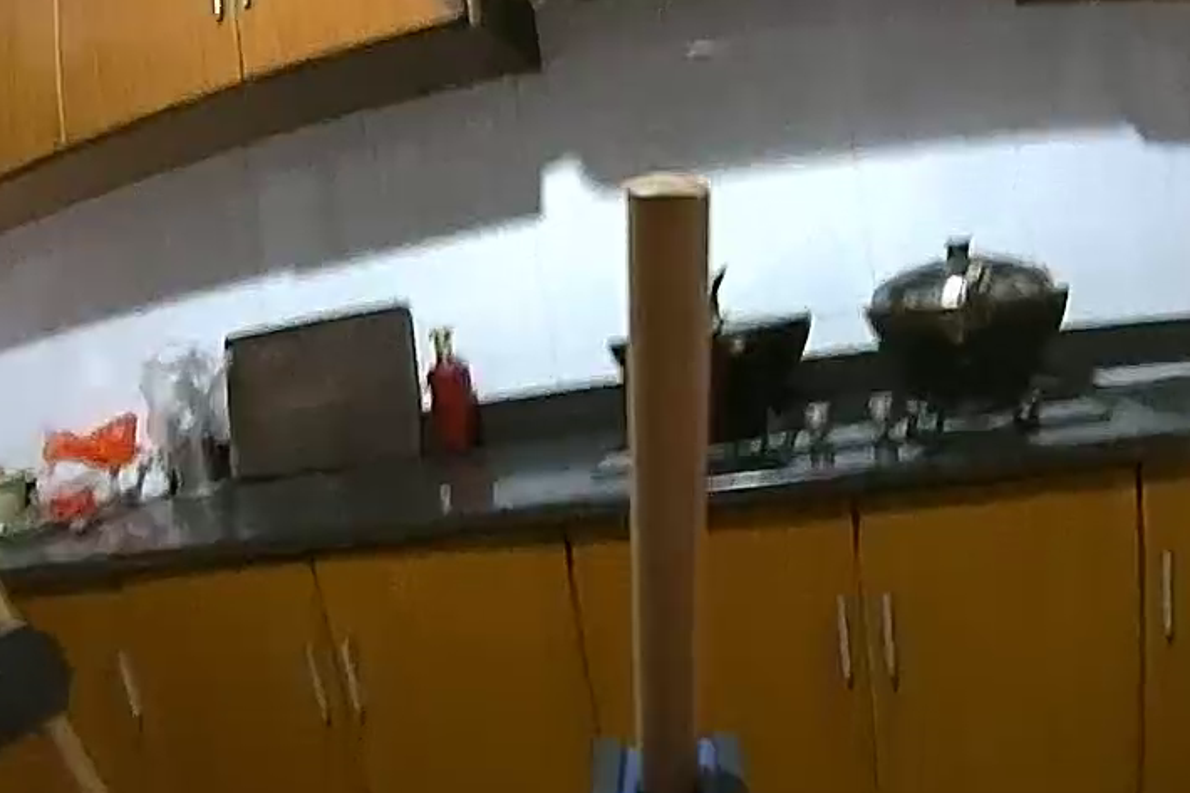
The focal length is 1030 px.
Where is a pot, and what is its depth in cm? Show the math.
Pixel: (964, 327)
Edges: (875, 294), (1044, 359)
Span in the image = sqrt((1044 - 875)^2 + (359 - 294)^2) = 181 px
Real span: about 27.2 cm
Depth = focal length * real span / span in the image = 1030 * 27.2 / 181 = 154.8 cm
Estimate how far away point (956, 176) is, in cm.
171.1
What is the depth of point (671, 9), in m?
1.728
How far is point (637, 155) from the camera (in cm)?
179.0
